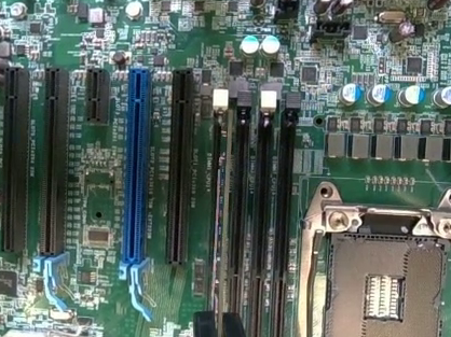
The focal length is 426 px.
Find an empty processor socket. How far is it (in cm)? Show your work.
Location: (384, 296)
Endpoints: (329, 294), (439, 301)
Span in the image = √((439 − 329)² + (301 − 294)²) = 110 px
Real span ≈ 4.8 cm
Depth = focal length × real span ÷ span in the image = 426 × 4.8 ÷ 110 = 18.6 cm
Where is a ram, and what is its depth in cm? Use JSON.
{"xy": [219, 224], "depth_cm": 20.0}
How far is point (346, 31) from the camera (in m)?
0.183
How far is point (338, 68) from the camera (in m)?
0.194
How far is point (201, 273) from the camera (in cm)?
20.3
